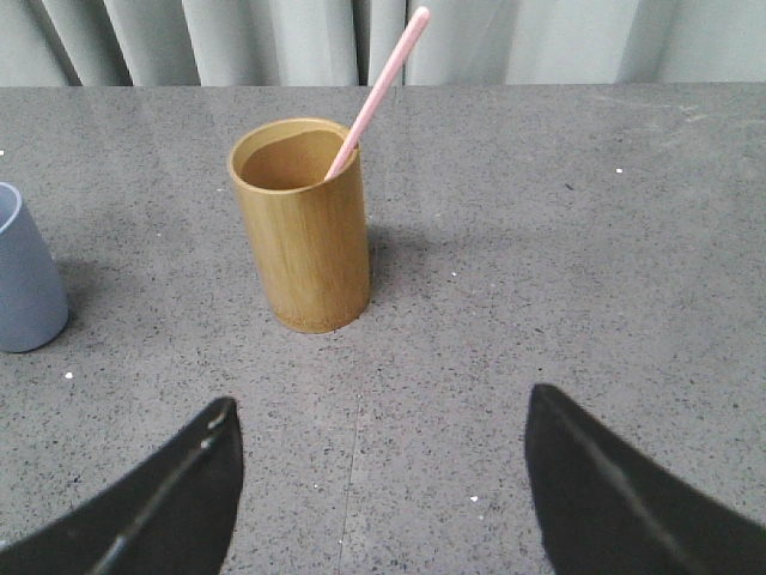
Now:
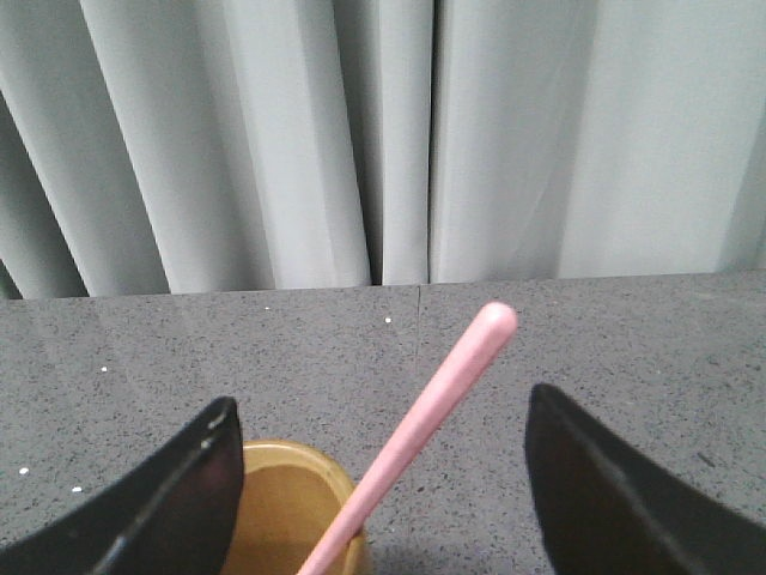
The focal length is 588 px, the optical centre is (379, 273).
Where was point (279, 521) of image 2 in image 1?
[311, 169]
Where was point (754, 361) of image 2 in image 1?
[619, 136]
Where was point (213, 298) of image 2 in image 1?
[237, 90]
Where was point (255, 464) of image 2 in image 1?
[300, 130]
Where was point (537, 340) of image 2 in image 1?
[477, 123]
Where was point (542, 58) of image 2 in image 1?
out of view
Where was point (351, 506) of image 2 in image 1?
[354, 128]
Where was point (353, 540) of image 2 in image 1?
[354, 150]
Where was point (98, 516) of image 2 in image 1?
on the gripper
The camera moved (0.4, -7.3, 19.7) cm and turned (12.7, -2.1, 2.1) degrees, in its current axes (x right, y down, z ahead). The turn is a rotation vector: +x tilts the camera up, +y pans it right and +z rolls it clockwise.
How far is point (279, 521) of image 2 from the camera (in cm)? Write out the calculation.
Same point in image 1: (311, 169)
Lens distortion: small
With the camera's turn undone = (311, 169) rotated by (-12.7, 2.1, -2.1) degrees = (332, 303)
Disparity in y = 303 - 521 = -218 px
Pixels from centre = 303 - 273 = 30 px
Depth = (focal length × move down - pixels from centre × move ahead) / disparity = (588 × (-7.3) - 30 × 19.7) / (-218) = (-4292.4 - 591) / (-218) = -4883.4 / (-218) = 22.4 cm
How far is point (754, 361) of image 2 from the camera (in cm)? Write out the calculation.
Same point in image 1: (619, 136)
Lens distortion: small
With the camera's turn undone = (619, 136) rotated by (-12.7, 2.1, -2.1) degrees = (635, 259)
Disparity in x = 635 - 754 = -119 px
Pixels from centre = 635 - 379 = 256 px
Depth = (focal length × move right - pixels from centre × move ahead) / disparity = (588 × 0.4 - 256 × 19.7) / (-119) = (235.2 - 5043.2) / (-119) = -4808 / (-119) = 40.4 cm
